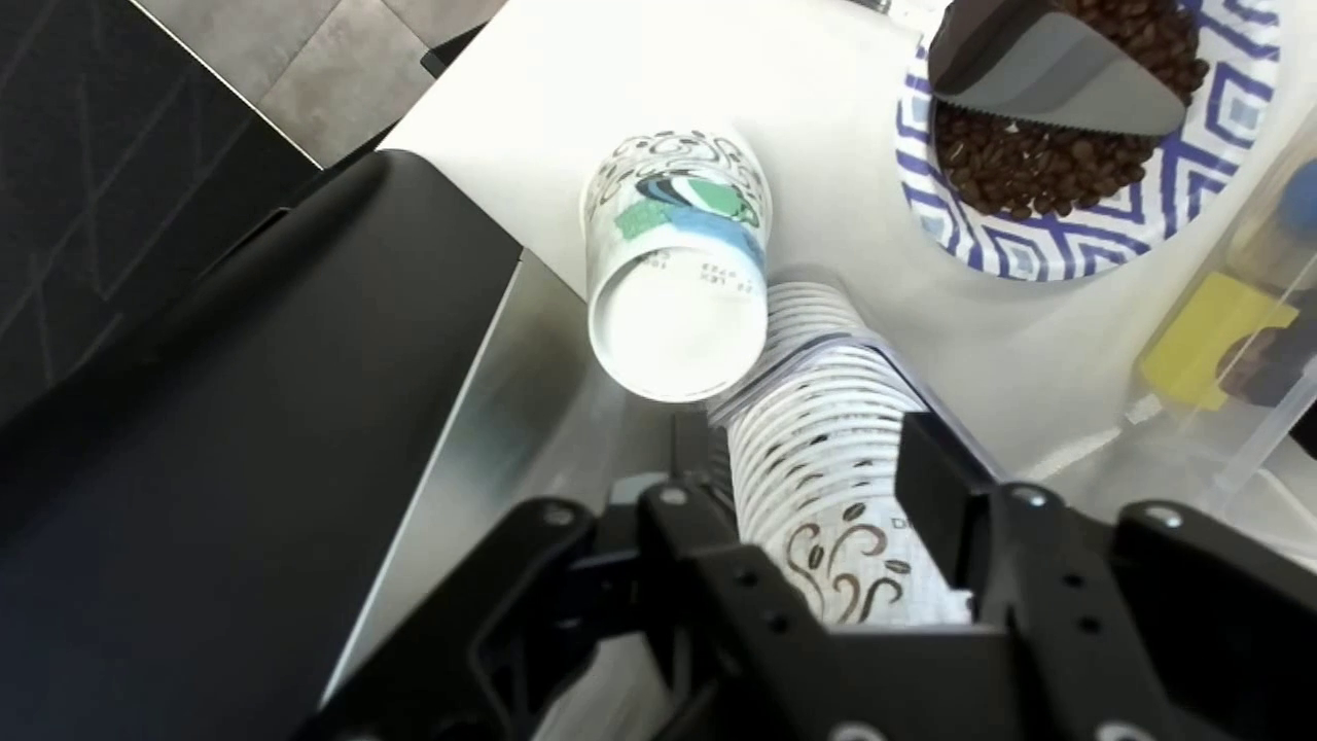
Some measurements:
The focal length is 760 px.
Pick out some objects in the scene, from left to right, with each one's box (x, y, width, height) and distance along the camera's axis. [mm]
1. white paper cup: [581, 126, 191, 276], 260 mm
2. patterned paper bowl: [896, 0, 385, 281], 302 mm
3. clear plastic container: [1044, 115, 273, 446], 358 mm

